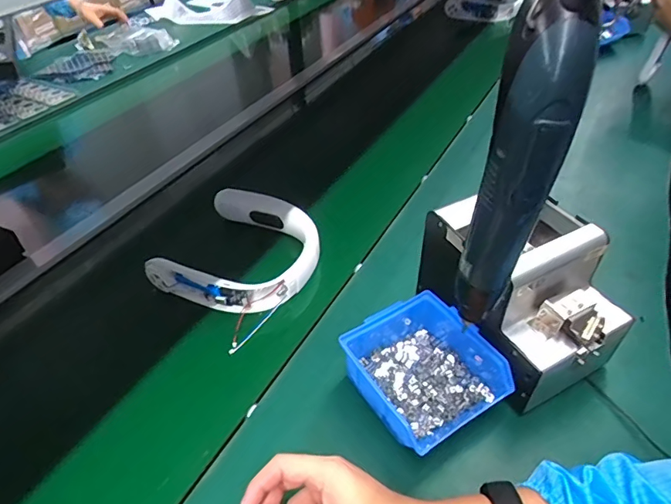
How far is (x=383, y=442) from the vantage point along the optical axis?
45.5cm

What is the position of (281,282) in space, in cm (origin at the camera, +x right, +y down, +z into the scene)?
(-7.0, 4.0, 59.8)

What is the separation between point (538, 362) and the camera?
47.0 cm

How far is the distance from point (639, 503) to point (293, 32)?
79.90 inches

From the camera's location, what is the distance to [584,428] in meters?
0.46

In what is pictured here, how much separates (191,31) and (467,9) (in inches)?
37.49

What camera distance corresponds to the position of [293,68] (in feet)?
6.87

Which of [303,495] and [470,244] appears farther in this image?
[303,495]

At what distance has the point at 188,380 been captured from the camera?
2.044 feet

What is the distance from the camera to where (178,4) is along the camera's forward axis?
1.68 m

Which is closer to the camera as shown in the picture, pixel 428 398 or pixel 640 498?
pixel 640 498

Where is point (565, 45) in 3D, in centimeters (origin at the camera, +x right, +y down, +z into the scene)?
(9.4, -8.4, 19.3)

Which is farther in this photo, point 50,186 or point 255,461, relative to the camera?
point 50,186

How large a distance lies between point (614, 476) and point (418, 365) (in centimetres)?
19.9

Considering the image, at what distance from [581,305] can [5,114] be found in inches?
49.63

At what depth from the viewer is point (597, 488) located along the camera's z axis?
34.7 cm

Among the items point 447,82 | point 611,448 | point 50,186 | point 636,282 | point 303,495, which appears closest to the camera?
point 303,495

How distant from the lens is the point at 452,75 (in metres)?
0.70

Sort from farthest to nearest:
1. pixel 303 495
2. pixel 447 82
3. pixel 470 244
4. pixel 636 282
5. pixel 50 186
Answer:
pixel 50 186
pixel 447 82
pixel 636 282
pixel 303 495
pixel 470 244

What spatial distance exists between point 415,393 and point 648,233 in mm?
405

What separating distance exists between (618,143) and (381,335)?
0.71 meters

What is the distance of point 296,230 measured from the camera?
0.68 metres

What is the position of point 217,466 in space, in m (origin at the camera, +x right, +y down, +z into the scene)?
(-0.116, 0.210, 0.450)
